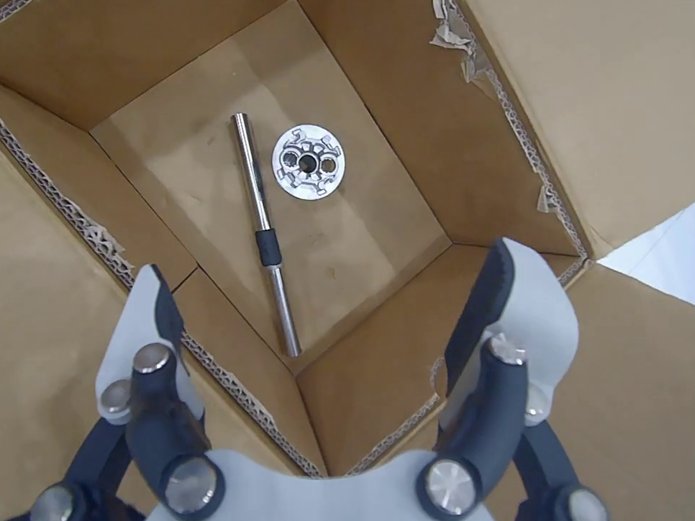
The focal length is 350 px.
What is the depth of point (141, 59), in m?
0.244
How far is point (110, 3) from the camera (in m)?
0.179
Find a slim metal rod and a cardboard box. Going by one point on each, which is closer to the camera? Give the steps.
Slim metal rod: at (268, 248), depth ≈ 31.2 cm
Cardboard box: at (105, 8), depth ≈ 18.0 cm
Comparison: 18.0 < 31.2
Answer: cardboard box
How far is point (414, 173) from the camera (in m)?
0.348
